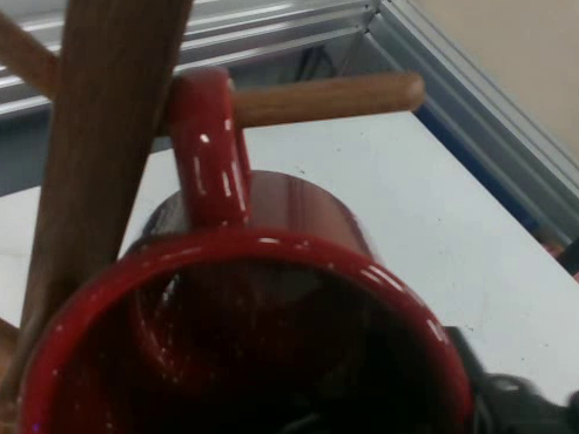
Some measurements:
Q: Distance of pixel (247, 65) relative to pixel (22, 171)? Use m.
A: 0.304
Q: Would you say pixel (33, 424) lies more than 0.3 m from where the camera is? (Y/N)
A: N.
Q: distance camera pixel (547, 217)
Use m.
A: 0.838
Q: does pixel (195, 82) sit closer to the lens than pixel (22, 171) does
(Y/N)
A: Y.
